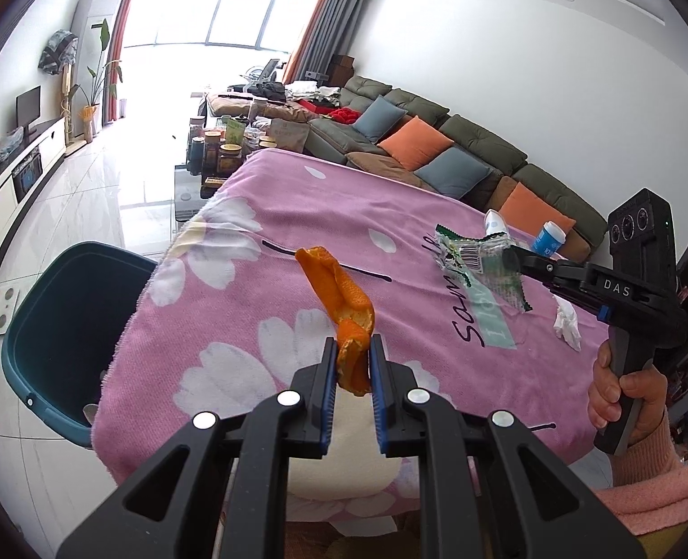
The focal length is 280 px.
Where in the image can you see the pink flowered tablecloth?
(268, 325)

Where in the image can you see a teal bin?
(65, 325)

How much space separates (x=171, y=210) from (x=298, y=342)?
1.539 meters

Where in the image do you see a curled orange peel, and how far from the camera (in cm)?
(335, 289), 14.3 cm

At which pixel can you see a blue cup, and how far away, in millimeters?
(549, 244), 470 millimeters

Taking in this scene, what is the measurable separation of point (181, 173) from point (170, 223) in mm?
481

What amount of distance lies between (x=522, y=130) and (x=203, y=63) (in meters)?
4.440

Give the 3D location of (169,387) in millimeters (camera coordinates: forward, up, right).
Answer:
(125, -61, -99)

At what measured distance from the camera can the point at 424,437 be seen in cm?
6.6

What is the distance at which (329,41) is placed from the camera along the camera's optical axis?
258.8 cm

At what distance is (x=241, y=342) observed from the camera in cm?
16.3

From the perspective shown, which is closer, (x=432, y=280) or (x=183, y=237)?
(x=183, y=237)

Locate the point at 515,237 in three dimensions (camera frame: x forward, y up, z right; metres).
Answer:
(0.486, 0.086, 0.351)

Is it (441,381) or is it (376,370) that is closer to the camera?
(376,370)

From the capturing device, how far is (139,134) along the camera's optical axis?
1.912 meters

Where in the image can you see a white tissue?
[567,325]

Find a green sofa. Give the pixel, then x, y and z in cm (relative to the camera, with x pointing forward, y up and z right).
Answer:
(466, 145), at (164.4, 94.1, 85.4)

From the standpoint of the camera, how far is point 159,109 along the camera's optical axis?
250.8 centimetres

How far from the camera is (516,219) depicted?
1.310 metres

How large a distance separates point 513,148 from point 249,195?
1874 millimetres

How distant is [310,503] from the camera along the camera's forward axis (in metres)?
0.112

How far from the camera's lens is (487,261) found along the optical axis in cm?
18.3

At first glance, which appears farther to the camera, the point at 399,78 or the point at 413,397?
the point at 399,78
